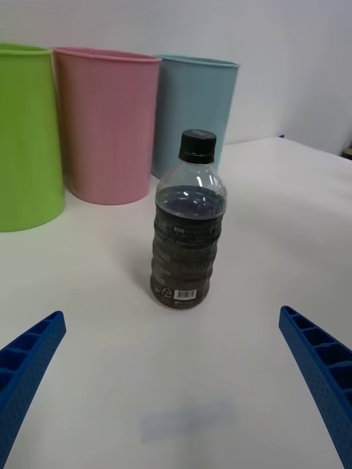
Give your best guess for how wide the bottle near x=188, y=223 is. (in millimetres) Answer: The bottle near x=188, y=223 is roughly 63 millimetres across.
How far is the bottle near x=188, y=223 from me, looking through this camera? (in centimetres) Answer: The estimated depth of the bottle near x=188, y=223 from the camera is 25.5 centimetres.
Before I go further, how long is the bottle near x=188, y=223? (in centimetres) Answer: Taking its longest dimension, the bottle near x=188, y=223 measures about 18.3 centimetres.
